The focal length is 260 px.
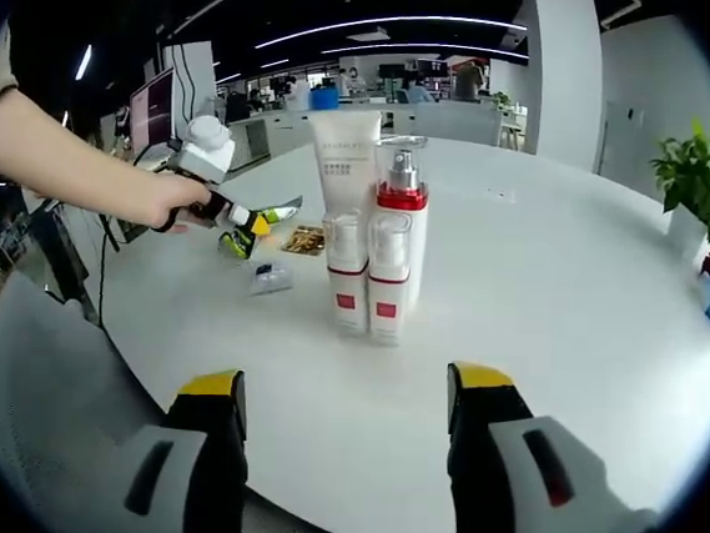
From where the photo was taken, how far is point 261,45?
336.2 centimetres

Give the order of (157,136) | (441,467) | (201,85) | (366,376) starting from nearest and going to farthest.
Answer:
(441,467) < (366,376) < (157,136) < (201,85)

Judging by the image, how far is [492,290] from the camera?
10.83 inches

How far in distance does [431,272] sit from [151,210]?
12.81 inches

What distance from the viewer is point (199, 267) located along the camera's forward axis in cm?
34.3

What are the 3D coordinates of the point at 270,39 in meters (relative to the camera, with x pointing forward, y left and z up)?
(3.203, 1.492, 4.059)

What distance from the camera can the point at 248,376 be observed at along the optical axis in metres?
0.207

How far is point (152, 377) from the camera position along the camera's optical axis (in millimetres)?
194

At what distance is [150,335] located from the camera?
23.8cm

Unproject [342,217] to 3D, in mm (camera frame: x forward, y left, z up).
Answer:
(181, 9, 34)

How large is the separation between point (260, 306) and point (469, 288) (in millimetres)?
237

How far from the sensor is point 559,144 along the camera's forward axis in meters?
1.736

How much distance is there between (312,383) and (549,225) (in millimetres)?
463

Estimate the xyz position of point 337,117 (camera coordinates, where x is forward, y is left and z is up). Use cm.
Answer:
(17.8, 1.3, 11.4)

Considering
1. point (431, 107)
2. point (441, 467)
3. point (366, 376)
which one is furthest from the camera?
point (431, 107)

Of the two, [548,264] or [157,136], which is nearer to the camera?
[548,264]

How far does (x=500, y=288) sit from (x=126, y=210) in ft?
1.379

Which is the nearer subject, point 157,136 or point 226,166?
point 226,166

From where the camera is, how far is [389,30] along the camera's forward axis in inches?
137.16

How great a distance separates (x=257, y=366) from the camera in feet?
0.710

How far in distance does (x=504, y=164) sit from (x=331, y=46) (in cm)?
513.8

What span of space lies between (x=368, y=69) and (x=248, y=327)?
5.590m

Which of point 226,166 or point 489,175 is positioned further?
point 489,175
